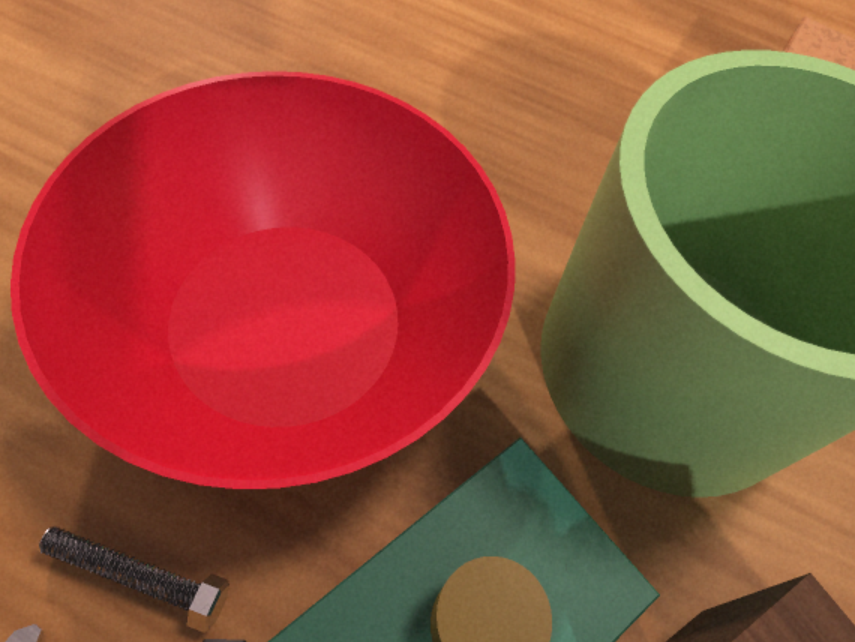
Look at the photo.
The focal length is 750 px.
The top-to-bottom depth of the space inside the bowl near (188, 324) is 34 mm.
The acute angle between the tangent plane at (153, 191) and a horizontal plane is 55 deg.
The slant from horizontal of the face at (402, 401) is 53 deg.
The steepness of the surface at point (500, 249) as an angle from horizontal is 69 deg.
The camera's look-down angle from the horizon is 61 deg.
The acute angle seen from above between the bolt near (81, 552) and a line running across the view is 19 deg.
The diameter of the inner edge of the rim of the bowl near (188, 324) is 104 mm.
